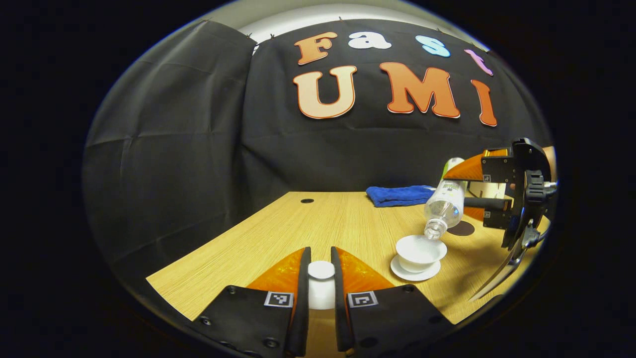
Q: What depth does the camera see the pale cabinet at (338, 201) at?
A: not in frame
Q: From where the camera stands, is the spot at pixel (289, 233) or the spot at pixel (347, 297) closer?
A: the spot at pixel (347, 297)
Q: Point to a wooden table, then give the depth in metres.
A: (298, 233), 0.372 m
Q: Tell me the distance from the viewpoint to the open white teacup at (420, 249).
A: 0.194 m
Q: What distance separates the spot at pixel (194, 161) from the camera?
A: 0.464 m
